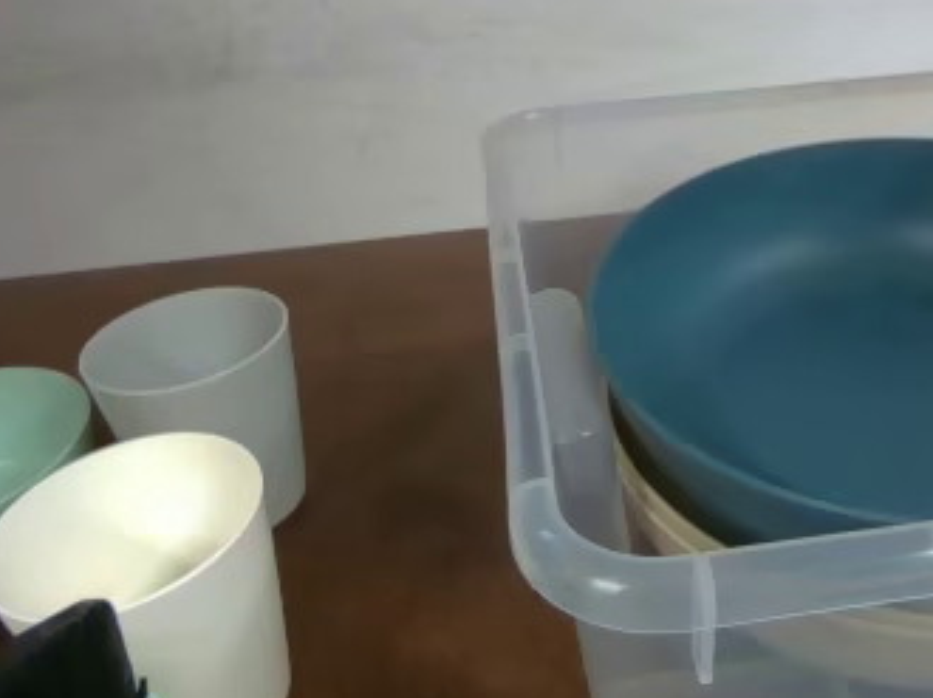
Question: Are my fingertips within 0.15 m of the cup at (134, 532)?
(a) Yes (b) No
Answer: b

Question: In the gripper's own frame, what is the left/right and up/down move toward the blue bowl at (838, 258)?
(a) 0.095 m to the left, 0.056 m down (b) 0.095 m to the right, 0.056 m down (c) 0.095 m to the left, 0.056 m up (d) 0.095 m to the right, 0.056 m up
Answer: b

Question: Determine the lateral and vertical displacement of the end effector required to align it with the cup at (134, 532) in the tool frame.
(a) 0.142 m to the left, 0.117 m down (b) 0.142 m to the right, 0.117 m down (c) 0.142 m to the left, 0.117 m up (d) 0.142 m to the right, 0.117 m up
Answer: a

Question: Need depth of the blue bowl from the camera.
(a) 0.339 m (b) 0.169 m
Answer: a

